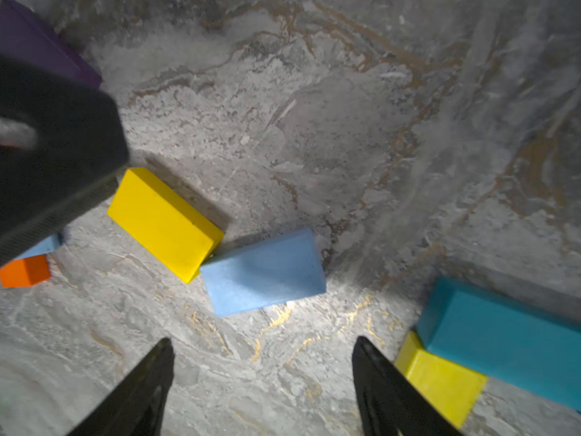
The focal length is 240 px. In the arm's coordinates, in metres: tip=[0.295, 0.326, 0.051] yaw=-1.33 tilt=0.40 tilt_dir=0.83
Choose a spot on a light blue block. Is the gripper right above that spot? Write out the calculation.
Light blue block: at (269, 273)
Going straight down, the gripper lands at: (285, 302)
Error right in the image ≈ -0.005 m
Error up in the image ≈ 0.021 m
Image right, in the arm's axes = (cos(yaw), sin(yaw)) = (cos(-1.33), sin(-1.33)) = (0.238, -0.971)
Image up, in the arm's axes = (-sin(yaw), cos(yaw)) = (0.971, 0.238)
Move = error right * image right + error up * image up = -0.005 * (0.238, -0.971) + 0.021 * (0.971, 0.238) = (0.019, 0.010) m
Target = tip + move = (0.295, 0.326) + (0.019, 0.010) = (0.314, 0.336) m
Distance to move = sqrt(0.019^2 + 0.010^2) = 0.021 m
Lined up (within 0.02 m)? 0.021 >= 0.02, so no
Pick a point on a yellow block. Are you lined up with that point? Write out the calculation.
Yellow block: at (153, 214)
Going straight down, the gripper lands at: (285, 302)
Error right in the image ≈ -0.068 m
Error up in the image ≈ 0.046 m
Image right, in the arm's axes = (cos(yaw), sin(yaw)) = (cos(-1.33), sin(-1.33)) = (0.238, -0.971)
Image up, in the arm's axes = (-sin(yaw), cos(yaw)) = (0.971, 0.238)
Move = error right * image right + error up * image up = -0.068 * (0.238, -0.971) + 0.046 * (0.971, 0.238) = (0.028, 0.077) m
Target = tip + move = (0.295, 0.326) + (0.028, 0.077) = (0.323, 0.403) m
Distance to move = sqrt(0.028^2 + 0.077^2) = 0.082 m
Lined up (within 0.02 m)? 0.082 >= 0.02, so no
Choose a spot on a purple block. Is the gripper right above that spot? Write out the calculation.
Purple block: at (23, 37)
Going straight down, the gripper lands at: (285, 302)
Error right in the image ≈ -0.140 m
Error up in the image ≈ 0.132 m
Image right, in the arm's axes = (cos(yaw), sin(yaw)) = (cos(-1.33), sin(-1.33)) = (0.238, -0.971)
Image up, in the arm's axes = (-sin(yaw), cos(yaw)) = (0.971, 0.238)
Move = error right * image right + error up * image up = -0.140 * (0.238, -0.971) + 0.132 * (0.971, 0.238) = (0.095, 0.167) m
Target = tip + move = (0.295, 0.326) + (0.095, 0.167) = (0.390, 0.493) m
Distance to move = sqrt(0.095^2 + 0.167^2) = 0.192 m
Lined up (within 0.02 m)? 0.192 >= 0.02, so no
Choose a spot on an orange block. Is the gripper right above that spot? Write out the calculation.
Orange block: at (25, 271)
Going straight down, the gripper lands at: (285, 302)
Error right in the image ≈ -0.173 m
Error up in the image ≈ 0.004 m
Image right, in the arm's axes = (cos(yaw), sin(yaw)) = (cos(-1.33), sin(-1.33)) = (0.238, -0.971)
Image up, in the arm's axes = (-sin(yaw), cos(yaw)) = (0.971, 0.238)
Move = error right * image right + error up * image up = -0.173 * (0.238, -0.971) + 0.004 * (0.971, 0.238) = (-0.037, 0.169) m
Target = tip + move = (0.295, 0.326) + (-0.037, 0.169) = (0.258, 0.495) m
Distance to move = sqrt((-0.037)^2 + 0.169^2) = 0.173 m
Lined up (within 0.02 m)? 0.173 >= 0.02, so no
